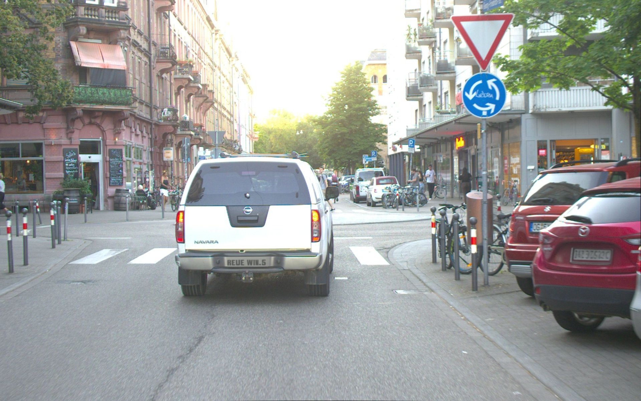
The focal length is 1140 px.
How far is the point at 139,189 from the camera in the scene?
49.9m

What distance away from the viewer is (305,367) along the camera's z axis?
29.9ft

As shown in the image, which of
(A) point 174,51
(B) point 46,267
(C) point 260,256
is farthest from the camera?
(A) point 174,51

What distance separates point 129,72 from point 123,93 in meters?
0.96

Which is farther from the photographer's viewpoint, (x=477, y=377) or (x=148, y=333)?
(x=148, y=333)

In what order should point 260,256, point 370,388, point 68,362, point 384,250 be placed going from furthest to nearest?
point 384,250 → point 260,256 → point 68,362 → point 370,388

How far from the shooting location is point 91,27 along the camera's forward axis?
47930mm

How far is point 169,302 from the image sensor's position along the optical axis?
45.1 feet

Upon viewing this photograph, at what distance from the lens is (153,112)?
56.5 m

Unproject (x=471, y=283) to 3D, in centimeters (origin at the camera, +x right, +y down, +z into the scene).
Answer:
(208, 117, 1552)

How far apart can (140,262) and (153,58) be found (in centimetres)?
3983

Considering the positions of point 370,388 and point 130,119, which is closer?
point 370,388

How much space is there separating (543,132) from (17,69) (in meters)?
20.4

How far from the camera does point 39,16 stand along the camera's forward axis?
133 ft

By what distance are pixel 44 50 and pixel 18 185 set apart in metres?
5.91

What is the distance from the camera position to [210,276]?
14.2m

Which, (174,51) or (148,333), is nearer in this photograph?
(148,333)

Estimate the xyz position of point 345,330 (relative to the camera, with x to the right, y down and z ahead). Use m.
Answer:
(0.27, 1.32, 11.32)

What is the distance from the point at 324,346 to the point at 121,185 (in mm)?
40853

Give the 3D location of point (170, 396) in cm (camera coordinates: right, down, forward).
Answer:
(-103, 137, 793)

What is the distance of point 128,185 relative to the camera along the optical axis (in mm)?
50497

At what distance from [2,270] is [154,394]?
34.5ft

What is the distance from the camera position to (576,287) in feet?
32.3
